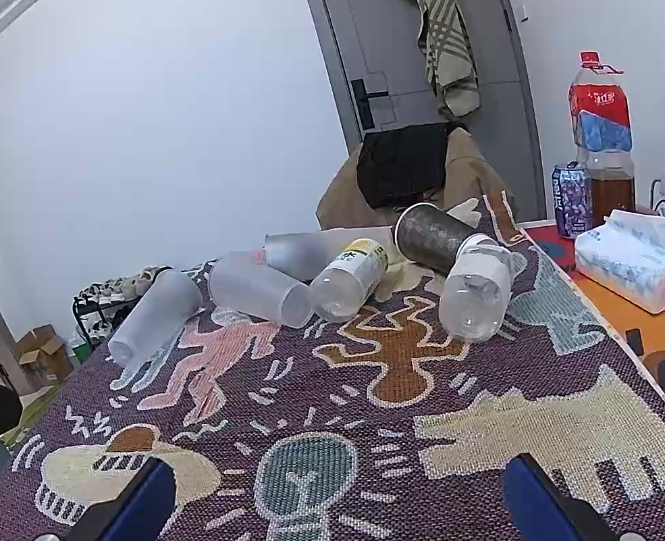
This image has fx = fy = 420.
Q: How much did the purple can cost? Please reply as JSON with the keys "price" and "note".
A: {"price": null, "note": "The photo can't show what the can cost."}
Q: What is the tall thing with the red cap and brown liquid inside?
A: A plastic drink bottle
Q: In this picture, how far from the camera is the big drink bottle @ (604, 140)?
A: About 1.7 feet
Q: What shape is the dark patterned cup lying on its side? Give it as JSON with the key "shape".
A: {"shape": "tapered cylinder"}
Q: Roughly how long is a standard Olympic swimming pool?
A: An Olympic swimming pool is 50 metres long.
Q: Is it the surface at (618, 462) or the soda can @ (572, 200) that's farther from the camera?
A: The soda can @ (572, 200)
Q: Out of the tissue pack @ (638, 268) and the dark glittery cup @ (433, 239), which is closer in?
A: The tissue pack
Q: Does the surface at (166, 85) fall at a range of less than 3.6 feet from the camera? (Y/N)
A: N
